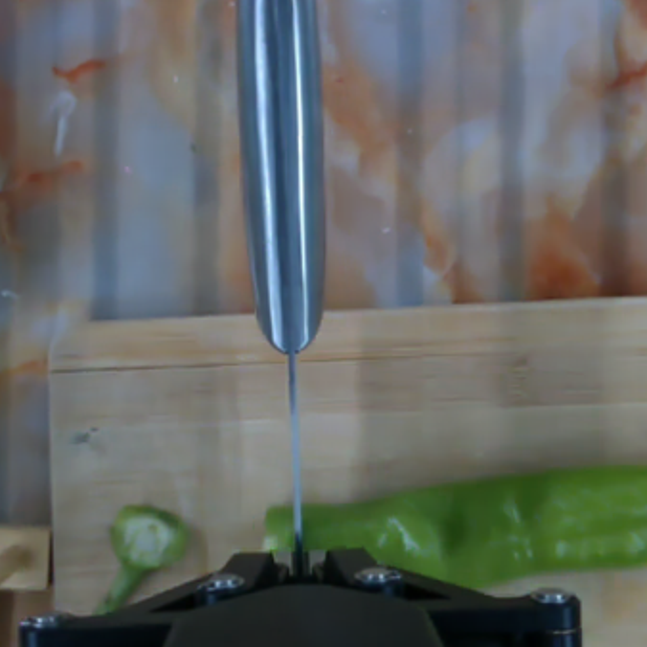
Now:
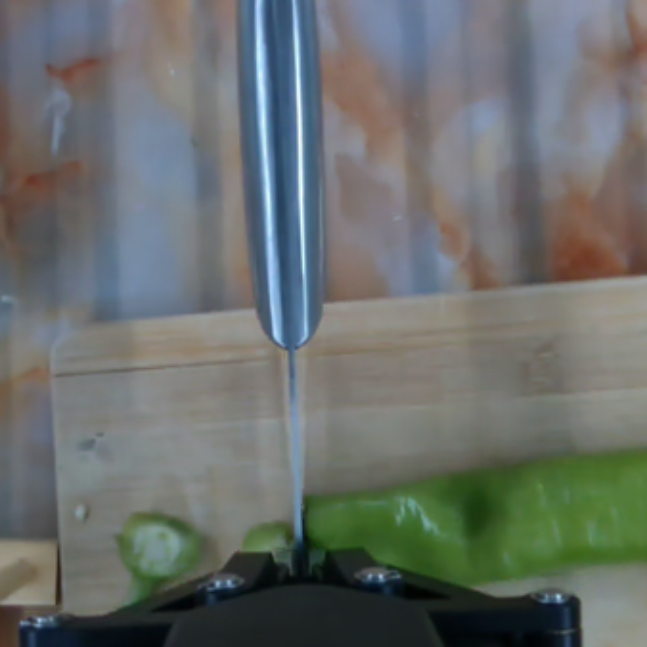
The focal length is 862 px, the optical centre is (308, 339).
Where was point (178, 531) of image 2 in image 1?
[168, 523]
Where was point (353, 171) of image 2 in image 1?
[345, 183]
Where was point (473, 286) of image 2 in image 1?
[455, 299]
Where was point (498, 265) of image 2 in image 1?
[480, 280]
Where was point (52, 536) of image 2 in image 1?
[45, 524]
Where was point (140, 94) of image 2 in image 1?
[143, 99]
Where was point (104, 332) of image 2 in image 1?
[101, 330]
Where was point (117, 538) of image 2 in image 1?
[109, 529]
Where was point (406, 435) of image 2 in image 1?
[388, 440]
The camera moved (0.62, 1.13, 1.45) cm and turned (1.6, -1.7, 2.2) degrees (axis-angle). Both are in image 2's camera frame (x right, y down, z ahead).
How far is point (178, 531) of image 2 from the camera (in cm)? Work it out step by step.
Same point in image 1: (168, 523)
Lens distortion: small
Without the rotation = (168, 523) rotated by (-1.6, 1.7, -2.2) degrees = (201, 552)
Parallax in x = 201 − 178 = 23 px
Pixels from centre = 201 − 308 = -107 px
Depth = (focal length × move right − pixels from centre × move ahead) / parallax = (862 × 0.62 − (-107) × 1.45) / 23 = (534.44 − (-155.15)) / 23 = 689.59 / 23 = 30.0 cm
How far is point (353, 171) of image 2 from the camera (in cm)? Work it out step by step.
Same point in image 1: (345, 183)
Lens distortion: small
Without the rotation = (345, 183) rotated by (-1.6, 1.7, -2.2) degrees = (365, 206)
Parallax in y = 206 − 171 = 35 px
Pixels from centre = 206 − 339 = -133 px
Depth = (focal length × move down − pixels from centre × move ahead) / parallax = (862 × 1.13 − (-133) × 1.45) / 35 = (974.06 − (-192.85)) / 35 = 1166.91 / 35 = 33.3 cm
